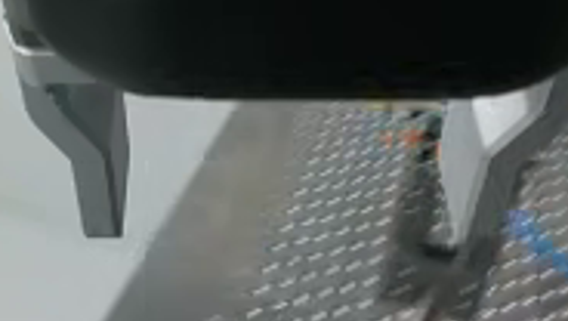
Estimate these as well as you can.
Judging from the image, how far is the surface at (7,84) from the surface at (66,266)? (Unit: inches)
12.5 inches.
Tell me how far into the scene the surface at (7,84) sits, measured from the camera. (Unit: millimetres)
1520 millimetres.
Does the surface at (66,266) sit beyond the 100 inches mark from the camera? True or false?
False.
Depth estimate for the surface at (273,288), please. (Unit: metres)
0.479 metres.
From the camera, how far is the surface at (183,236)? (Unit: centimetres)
50.5 centimetres.
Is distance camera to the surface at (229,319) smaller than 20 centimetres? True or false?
False.
